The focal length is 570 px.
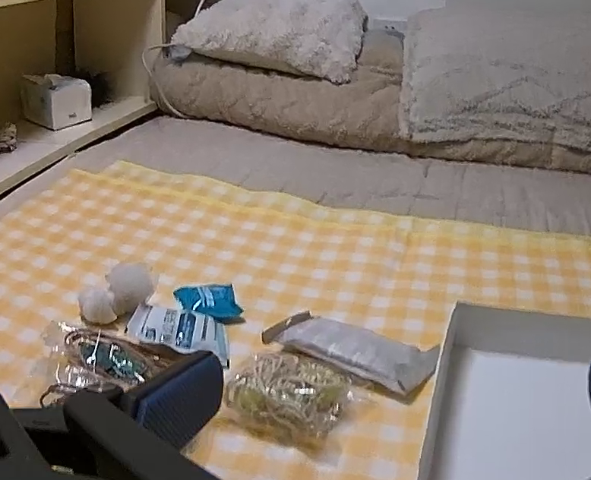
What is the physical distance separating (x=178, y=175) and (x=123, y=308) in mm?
366

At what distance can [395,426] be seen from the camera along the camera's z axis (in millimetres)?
423

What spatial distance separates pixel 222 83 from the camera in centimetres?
109.3

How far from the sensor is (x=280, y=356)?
465 mm

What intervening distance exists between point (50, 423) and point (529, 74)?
3.508ft

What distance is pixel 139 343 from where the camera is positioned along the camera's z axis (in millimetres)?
496

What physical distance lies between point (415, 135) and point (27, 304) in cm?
71.3

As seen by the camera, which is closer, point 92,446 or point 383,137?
point 92,446

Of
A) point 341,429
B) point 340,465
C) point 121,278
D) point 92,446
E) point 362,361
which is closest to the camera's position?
point 92,446

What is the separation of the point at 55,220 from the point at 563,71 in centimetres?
92.9

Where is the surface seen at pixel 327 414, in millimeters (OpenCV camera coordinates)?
(21, 134, 420)

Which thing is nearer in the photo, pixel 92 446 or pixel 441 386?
pixel 92 446

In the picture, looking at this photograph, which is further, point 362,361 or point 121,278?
point 121,278

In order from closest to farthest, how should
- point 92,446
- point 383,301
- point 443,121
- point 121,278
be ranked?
point 92,446 → point 121,278 → point 383,301 → point 443,121

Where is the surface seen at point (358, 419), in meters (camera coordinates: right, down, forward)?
(0.046, 0.143, 0.433)

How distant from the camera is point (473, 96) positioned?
3.190 feet

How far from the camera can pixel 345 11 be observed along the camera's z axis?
3.736ft

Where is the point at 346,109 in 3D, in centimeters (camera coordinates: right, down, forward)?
(9.1, -24.2, 103.1)

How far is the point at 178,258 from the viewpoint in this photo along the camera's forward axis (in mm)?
662

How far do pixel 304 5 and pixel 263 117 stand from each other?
26.6 cm

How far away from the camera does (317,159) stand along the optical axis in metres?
0.977

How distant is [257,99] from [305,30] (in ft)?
0.562

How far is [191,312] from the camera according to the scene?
0.530 meters
